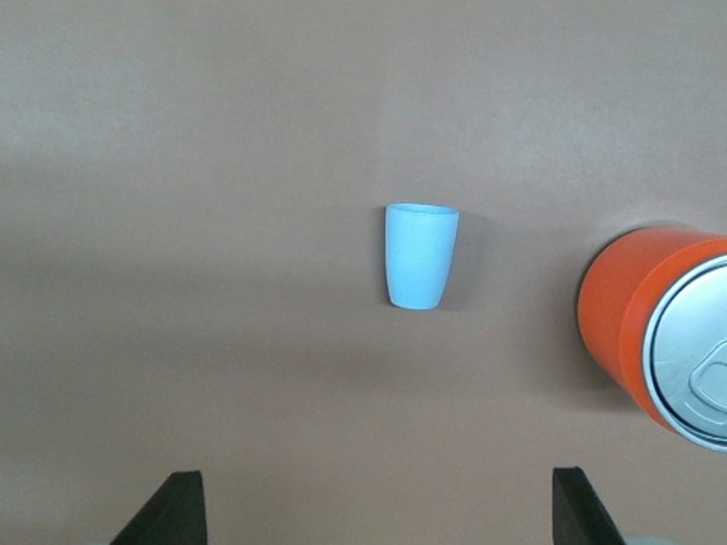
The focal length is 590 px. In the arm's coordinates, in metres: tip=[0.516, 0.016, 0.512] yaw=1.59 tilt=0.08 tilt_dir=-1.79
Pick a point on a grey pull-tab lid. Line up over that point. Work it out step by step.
Grey pull-tab lid: pixel (721, 337)
Where the gripper would land: (438, 276)
Error right in the image ≈ 0.229 m
Error up in the image ≈ -0.032 m
Image right, in the arm's axes = (cos(yaw), sin(yaw)) = (cos(1.59), sin(1.59)) = (-0.019, 1.000)
Image up, in the arm's axes = (-sin(yaw), cos(yaw)) = (-1.000, -0.019)
Move = error right · image right + error up · image up = 0.229 · (-0.019, 1.000) + (-0.032) · (-1.000, -0.019) = (0.028, 0.230) m
Goal = tip + move = (0.516, 0.016) + (0.028, 0.230) = (0.544, 0.246) m
Length of the move = √(0.028² + 0.230²) = 0.232 m
Lined up before the move (within 0.02 m)? 0.232 ≥ 0.02, so no
